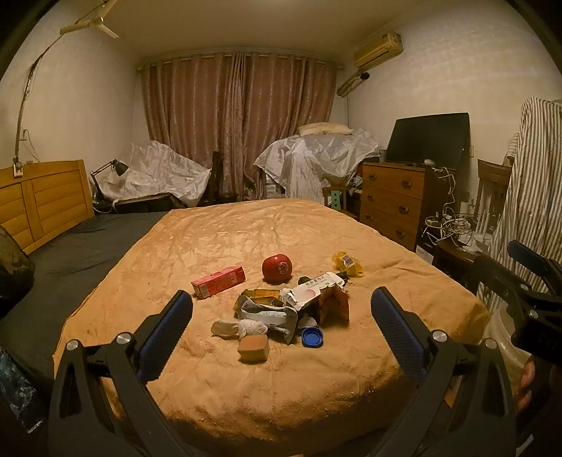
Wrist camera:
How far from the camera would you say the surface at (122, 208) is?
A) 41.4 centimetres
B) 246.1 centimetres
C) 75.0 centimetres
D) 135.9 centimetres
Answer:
D) 135.9 centimetres
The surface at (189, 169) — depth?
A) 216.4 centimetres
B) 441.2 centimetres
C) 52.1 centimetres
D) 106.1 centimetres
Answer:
A) 216.4 centimetres
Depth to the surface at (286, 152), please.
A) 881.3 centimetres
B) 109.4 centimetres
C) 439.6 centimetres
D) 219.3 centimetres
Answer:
D) 219.3 centimetres
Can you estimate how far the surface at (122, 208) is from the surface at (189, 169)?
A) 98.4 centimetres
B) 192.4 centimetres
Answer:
A) 98.4 centimetres
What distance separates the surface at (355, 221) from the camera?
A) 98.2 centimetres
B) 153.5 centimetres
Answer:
A) 98.2 centimetres
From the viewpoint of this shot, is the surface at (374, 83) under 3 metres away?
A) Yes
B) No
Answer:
A) Yes
